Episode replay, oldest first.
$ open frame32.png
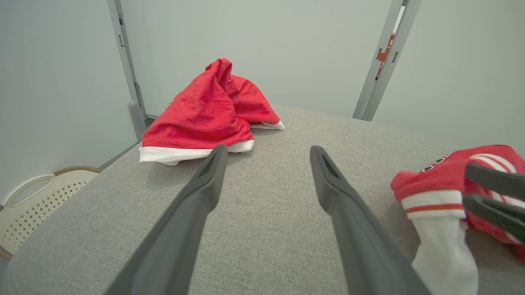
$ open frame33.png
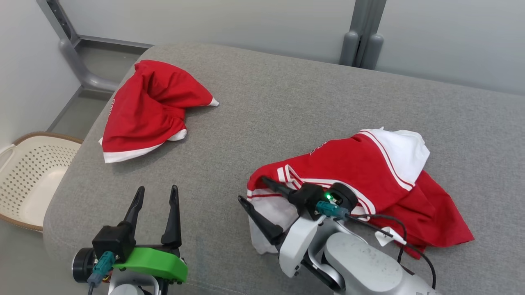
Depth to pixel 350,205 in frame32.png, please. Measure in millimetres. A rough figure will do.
approx. 67 millimetres
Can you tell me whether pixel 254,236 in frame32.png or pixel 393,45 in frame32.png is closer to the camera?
pixel 254,236 in frame32.png
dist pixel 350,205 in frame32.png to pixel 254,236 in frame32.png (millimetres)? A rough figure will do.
approx. 166 millimetres
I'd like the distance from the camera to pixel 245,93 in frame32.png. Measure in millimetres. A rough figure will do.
approx. 336 millimetres
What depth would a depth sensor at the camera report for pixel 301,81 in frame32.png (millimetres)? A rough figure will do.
approx. 756 millimetres
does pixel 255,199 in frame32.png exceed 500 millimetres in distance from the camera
no
